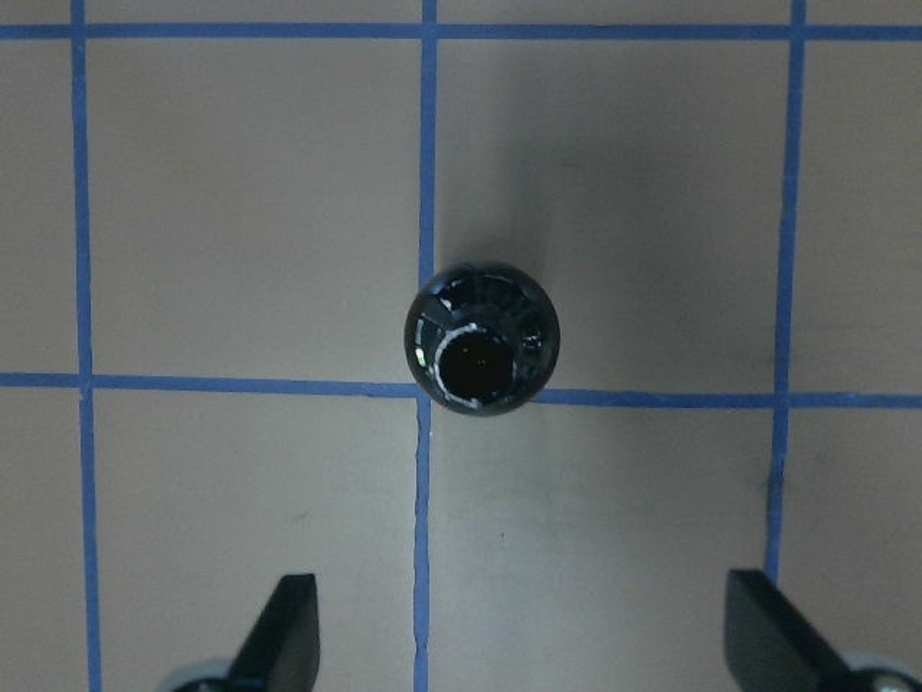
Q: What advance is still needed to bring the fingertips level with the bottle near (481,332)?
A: 4.3 inches
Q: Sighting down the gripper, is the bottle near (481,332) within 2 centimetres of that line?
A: no
